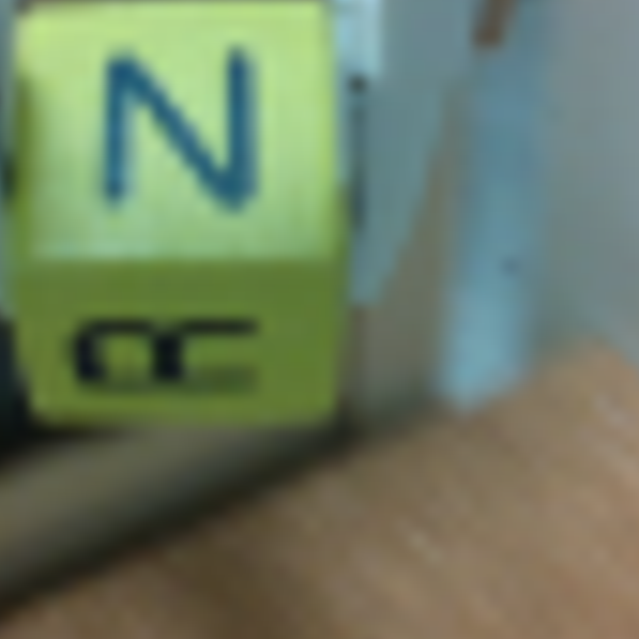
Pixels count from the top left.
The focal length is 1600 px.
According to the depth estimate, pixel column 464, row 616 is 46.5cm from the camera.
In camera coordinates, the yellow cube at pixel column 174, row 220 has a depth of 17.8cm.
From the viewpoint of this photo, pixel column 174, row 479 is 48.4cm away.
